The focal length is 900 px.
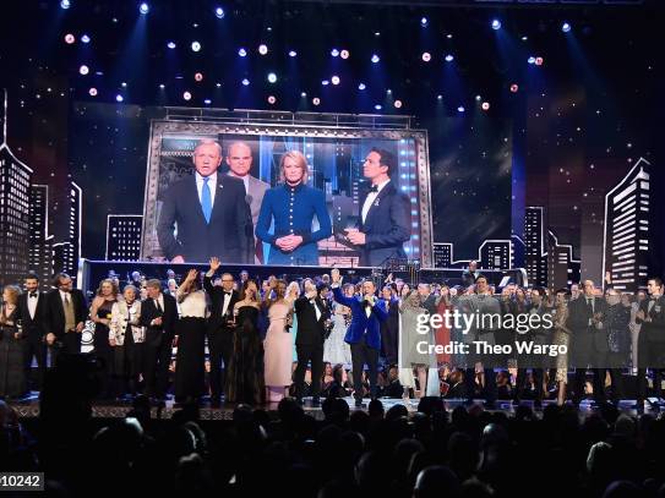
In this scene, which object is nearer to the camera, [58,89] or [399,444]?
[399,444]

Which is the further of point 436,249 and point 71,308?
point 436,249

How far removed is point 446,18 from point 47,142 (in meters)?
7.63

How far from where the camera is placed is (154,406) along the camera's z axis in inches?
451

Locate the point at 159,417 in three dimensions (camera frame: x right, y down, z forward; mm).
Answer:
(-1948, 1907, 10113)

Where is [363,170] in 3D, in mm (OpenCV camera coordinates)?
(583, -1491, 17046)

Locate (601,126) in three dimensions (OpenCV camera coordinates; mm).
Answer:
(5046, -2294, 16771)

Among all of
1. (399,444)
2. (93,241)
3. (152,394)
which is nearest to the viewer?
(399,444)

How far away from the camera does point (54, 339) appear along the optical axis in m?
11.6

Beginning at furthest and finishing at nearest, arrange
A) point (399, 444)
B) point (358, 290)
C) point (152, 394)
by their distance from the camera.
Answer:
point (358, 290), point (152, 394), point (399, 444)

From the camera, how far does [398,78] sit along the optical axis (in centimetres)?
1734

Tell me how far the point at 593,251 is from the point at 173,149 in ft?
26.5

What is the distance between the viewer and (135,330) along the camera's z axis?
38.5 ft

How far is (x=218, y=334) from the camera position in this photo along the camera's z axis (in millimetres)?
11988

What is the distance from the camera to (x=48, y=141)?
1648cm

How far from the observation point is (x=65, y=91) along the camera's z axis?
16651 millimetres

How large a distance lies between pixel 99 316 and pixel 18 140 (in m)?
5.59

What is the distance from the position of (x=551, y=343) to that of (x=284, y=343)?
3.80 meters

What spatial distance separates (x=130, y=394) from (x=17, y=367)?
1620mm

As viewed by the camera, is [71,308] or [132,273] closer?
[71,308]

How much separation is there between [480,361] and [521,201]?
548cm

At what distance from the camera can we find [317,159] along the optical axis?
17.0 meters

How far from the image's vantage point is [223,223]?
16723mm
